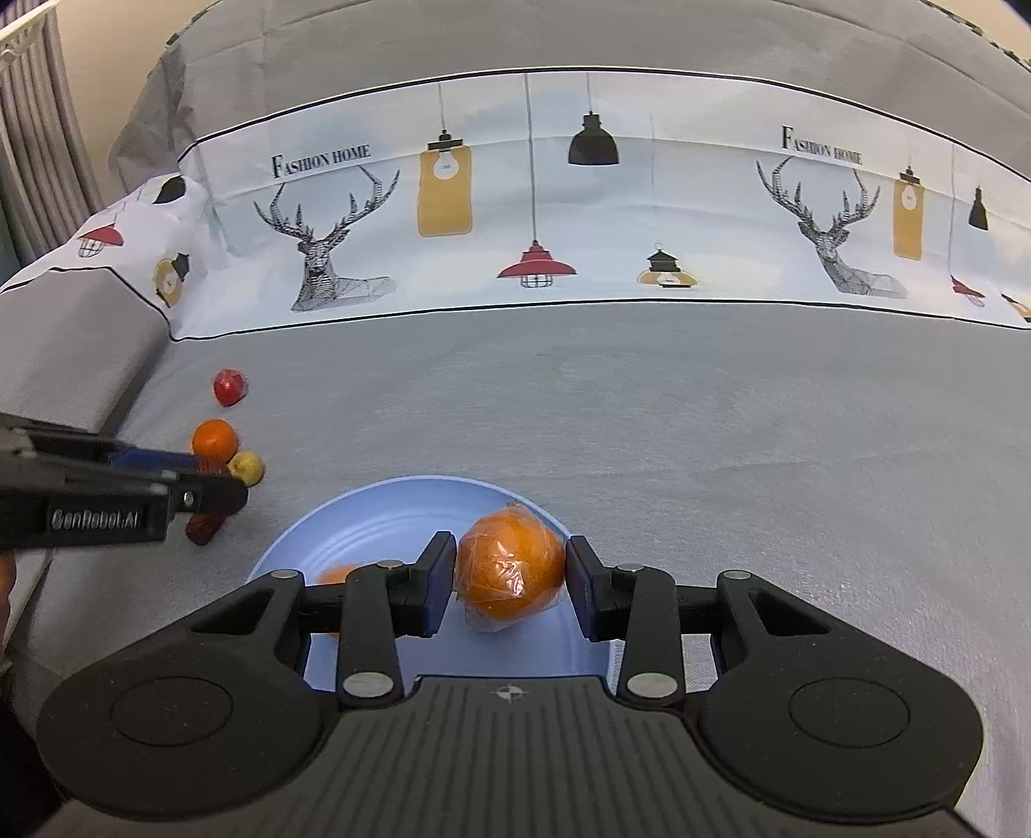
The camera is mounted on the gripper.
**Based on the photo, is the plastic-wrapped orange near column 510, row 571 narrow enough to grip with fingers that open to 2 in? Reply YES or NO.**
YES

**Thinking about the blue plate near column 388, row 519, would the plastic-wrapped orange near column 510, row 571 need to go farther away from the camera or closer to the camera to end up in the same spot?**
farther

